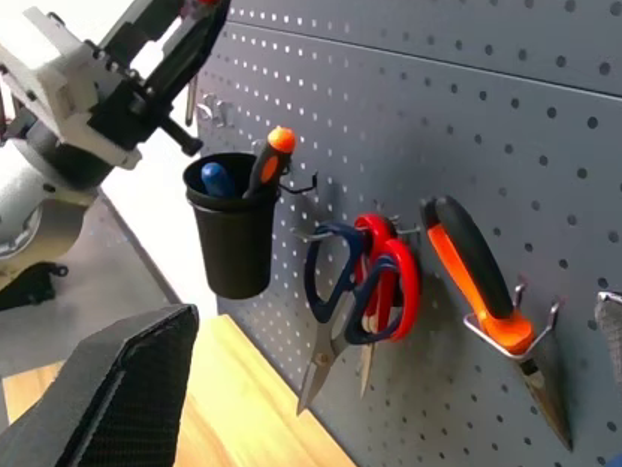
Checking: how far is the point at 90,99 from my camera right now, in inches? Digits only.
13.0
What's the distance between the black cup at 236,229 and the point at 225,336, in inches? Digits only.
14.8
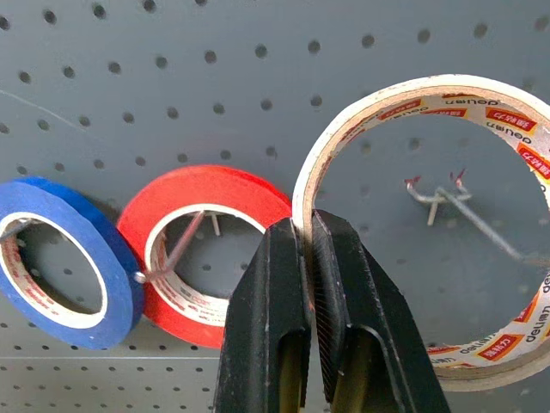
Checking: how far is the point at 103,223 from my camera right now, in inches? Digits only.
6.8
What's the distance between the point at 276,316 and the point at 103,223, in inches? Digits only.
5.6
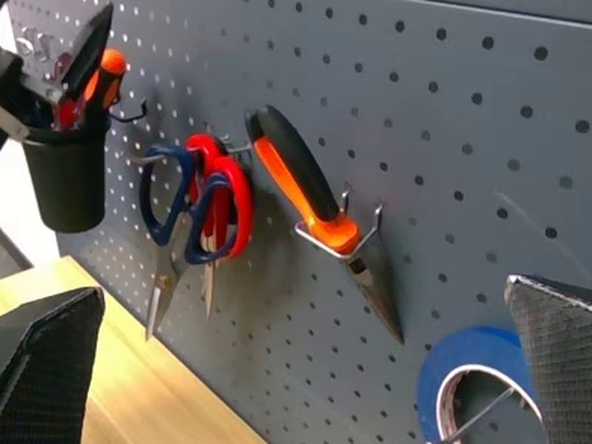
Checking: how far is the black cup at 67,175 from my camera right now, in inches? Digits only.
17.2
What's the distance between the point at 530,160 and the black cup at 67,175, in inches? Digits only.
12.7
